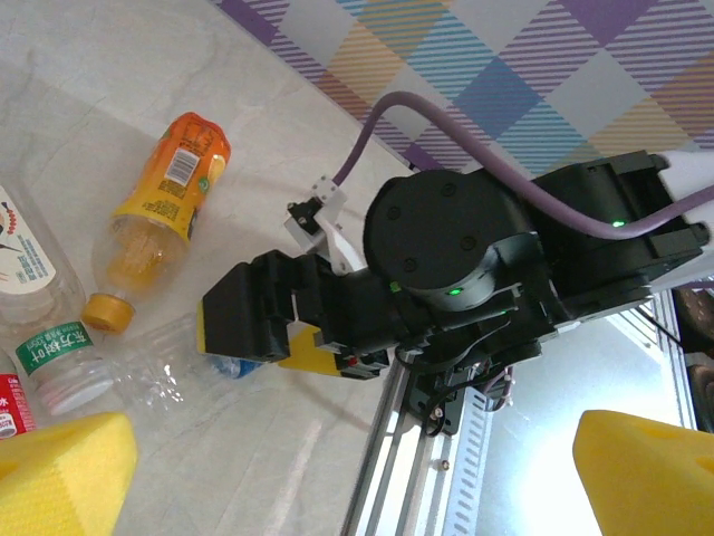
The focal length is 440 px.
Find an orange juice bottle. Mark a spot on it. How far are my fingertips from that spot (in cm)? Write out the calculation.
Where the fingertips would meet: pixel (354, 435), depth ≈ 9.3 cm
Orange juice bottle: pixel (140, 251), depth ≈ 33.9 cm
Forward = object depth − fingertip depth = 33.9 − 9.3 = 24.6 cm
Right of the fingertips ≈ -16.5 cm
Down from the fingertips ≈ -4.9 cm
Distance = √(forward² + right² + down²) = √(24.6² + (-16.5)² + (-4.9)²) = 30.0 cm
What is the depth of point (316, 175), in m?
0.530
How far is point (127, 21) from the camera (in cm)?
47.9
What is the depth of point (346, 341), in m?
0.275
